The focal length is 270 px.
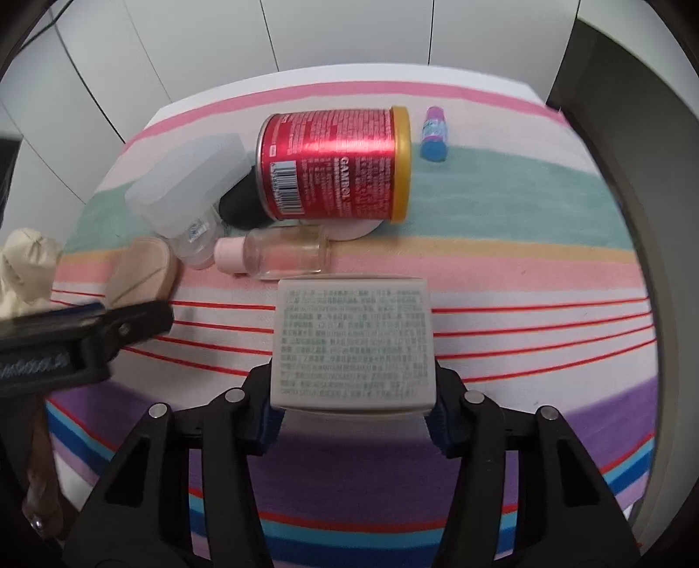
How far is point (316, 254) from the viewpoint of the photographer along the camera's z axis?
13.5 centimetres

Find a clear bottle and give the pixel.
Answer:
(279, 253)

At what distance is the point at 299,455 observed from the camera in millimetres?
108

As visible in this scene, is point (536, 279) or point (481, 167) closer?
point (536, 279)

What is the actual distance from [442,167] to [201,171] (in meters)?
0.158

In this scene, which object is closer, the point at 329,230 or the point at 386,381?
the point at 386,381

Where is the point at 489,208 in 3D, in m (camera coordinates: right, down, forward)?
(0.091, -0.045, 0.156)

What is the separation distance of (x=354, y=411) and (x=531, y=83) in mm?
1007

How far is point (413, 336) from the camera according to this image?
80 mm

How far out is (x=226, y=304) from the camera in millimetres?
141

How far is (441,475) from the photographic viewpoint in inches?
3.91

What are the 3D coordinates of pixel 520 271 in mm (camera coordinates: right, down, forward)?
(100, -3, 138)

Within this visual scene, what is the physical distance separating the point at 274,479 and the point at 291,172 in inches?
5.67

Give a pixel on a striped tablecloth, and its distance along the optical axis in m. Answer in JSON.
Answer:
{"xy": [524, 271], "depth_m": 0.138}

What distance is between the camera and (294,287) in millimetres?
87

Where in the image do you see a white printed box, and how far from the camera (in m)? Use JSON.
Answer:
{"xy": [354, 341], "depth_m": 0.080}

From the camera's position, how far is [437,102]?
0.208 metres

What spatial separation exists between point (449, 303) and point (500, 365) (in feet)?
0.144

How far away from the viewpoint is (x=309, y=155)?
0.096 m

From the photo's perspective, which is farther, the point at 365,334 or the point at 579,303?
the point at 579,303
